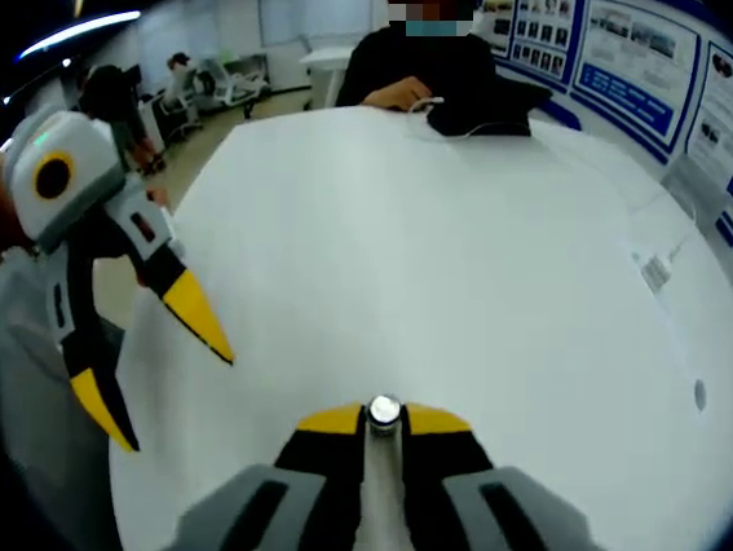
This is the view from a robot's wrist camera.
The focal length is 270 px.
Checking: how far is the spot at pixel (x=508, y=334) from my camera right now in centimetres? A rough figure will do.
Relative to the camera, the spot at pixel (x=508, y=334) sits at a depth of 18 cm.
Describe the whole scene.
A gripper with yellow-tipped black fingers holds a small shiny metal piece over a white table, and a second similar gripper is at the left. Someone in dark clothes sits across the table near a black item and a white cable. Behind them is an office-like room with chairs, other people and blue-and-white posters on the wall.
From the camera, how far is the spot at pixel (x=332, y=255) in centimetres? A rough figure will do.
The scene depth at the spot at pixel (x=332, y=255) is 23 cm.
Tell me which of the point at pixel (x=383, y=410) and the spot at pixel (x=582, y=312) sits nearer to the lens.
Looking at the point at pixel (x=383, y=410) and the spot at pixel (x=582, y=312), the camera sits closer to the point at pixel (x=383, y=410).
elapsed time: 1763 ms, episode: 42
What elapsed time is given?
1763 ms
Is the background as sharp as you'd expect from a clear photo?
No, the background looks soft and a bit blurry.
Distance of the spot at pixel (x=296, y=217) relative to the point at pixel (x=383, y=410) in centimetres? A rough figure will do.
A string stretched from the point at pixel (x=383, y=410) to the spot at pixel (x=296, y=217) would measure 21 cm.
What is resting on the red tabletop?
The tabletop is white, not red; a black item, a white cable and a small white object are on it.
